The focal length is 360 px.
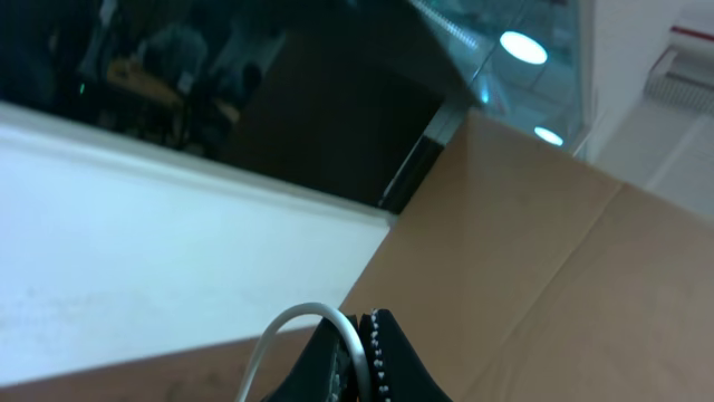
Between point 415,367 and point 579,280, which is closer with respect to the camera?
point 415,367

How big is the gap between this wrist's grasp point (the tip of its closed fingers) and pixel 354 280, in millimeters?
1013

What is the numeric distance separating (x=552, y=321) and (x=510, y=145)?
16.85 inches

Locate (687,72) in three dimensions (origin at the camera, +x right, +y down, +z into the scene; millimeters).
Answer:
(2256, -889, 2468)

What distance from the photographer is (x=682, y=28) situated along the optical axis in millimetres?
2222

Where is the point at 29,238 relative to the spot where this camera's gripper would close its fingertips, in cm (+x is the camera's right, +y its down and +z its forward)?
(-38.2, 0.9, 32.0)

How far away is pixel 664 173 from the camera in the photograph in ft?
8.37

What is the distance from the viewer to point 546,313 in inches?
32.79

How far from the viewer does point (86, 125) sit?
0.46 meters

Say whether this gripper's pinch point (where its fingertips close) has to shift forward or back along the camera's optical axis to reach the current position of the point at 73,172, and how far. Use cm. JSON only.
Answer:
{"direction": "forward", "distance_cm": 31.6}

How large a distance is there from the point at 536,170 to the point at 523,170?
0.03 metres

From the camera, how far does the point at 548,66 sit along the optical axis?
5.335 feet

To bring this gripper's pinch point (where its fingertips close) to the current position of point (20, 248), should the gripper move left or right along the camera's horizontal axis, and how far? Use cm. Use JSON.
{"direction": "left", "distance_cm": 39.2}

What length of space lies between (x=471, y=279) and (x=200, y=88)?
0.74 meters

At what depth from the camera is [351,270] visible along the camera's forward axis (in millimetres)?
1045

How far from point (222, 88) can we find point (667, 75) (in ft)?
10.61

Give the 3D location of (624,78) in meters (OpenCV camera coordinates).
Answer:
(1.507, -0.698, 2.042)

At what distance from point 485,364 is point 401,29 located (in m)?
0.80

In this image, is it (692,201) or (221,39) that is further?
(692,201)

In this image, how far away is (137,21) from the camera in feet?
1.49

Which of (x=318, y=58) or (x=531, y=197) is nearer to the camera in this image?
(x=318, y=58)

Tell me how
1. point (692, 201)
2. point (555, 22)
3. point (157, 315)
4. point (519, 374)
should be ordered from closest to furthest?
point (157, 315) < point (519, 374) < point (555, 22) < point (692, 201)

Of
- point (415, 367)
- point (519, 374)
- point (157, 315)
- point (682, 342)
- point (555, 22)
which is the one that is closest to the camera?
point (415, 367)

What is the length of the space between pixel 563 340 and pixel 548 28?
3.760ft

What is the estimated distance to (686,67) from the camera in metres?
2.46

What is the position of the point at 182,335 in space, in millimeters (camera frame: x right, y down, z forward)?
(-340, 257, 691)

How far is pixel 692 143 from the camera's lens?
2493 millimetres
